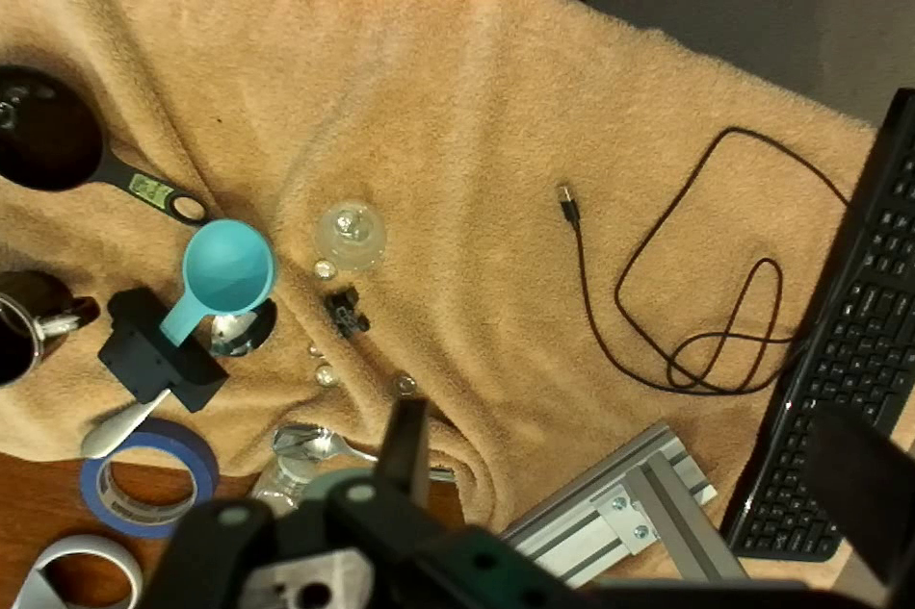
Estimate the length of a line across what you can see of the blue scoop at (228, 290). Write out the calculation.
Actual size ≈ 6.4 cm
Edge pixels: (183, 275), (261, 301)
Size in pixels = √((261 - 183)² + (301 - 275)²) = 82 px
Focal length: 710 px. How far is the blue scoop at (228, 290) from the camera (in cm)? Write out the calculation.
Depth = focal length × actual size / size in pixels = 710 × 6.4 / 82 = 55.4 cm
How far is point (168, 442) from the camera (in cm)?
59.6
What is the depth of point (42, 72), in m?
0.482
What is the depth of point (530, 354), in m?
0.630
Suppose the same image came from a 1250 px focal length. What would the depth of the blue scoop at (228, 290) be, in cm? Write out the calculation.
Depth = focal length × actual size / size in pixels = 1250 × 6.4 / 82 = 97.6 cm
